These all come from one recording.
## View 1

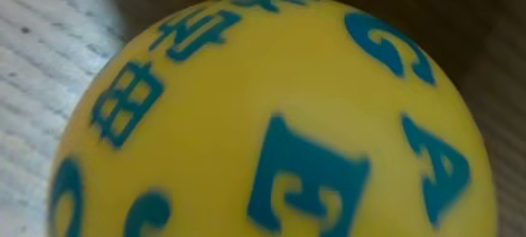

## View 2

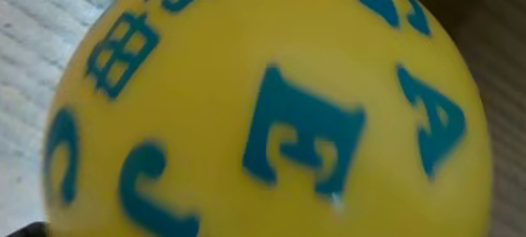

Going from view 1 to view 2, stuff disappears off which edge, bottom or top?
top
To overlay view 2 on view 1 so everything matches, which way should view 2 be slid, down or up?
down
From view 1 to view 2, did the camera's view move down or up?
down
